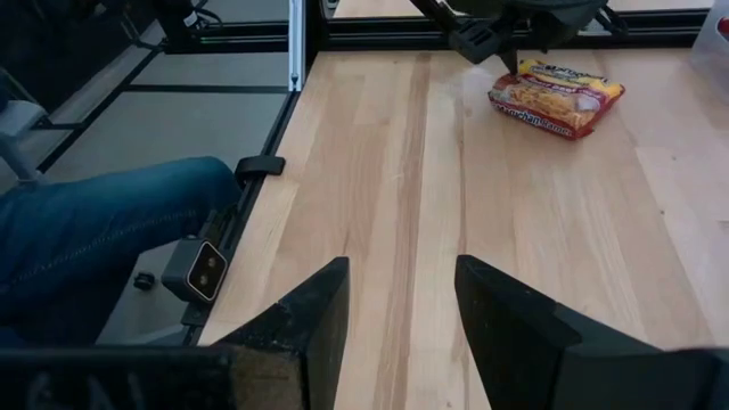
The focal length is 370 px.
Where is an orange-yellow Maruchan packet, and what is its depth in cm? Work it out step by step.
Location: (555, 97)
Edge pixels: (502, 76), (602, 114)
Apparent span = √((602 − 502)² + (114 − 76)²) = 107 px
True span ≈ 12.4 cm
Distance = focal length × true span / apparent span = 370 × 12.4 / 107 = 42.9 cm
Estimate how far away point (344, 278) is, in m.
0.090
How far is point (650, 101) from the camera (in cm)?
45.1
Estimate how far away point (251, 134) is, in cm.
179.8
